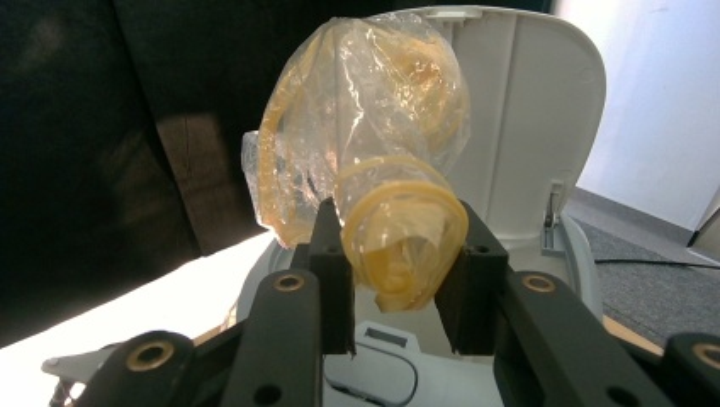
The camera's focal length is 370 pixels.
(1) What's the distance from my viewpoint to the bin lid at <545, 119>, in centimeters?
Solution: Somewhere near 21.2 centimeters.
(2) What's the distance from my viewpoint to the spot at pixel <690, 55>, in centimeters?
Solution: Somewhere near 122.4 centimeters.
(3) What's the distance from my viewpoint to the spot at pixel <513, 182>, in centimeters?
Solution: Somewhere near 23.9 centimeters.
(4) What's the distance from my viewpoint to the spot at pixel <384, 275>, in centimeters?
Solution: Somewhere near 7.7 centimeters.
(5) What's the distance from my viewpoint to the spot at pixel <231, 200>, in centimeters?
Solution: Somewhere near 124.3 centimeters.
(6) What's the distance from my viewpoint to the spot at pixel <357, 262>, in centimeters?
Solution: Somewhere near 7.7 centimeters.
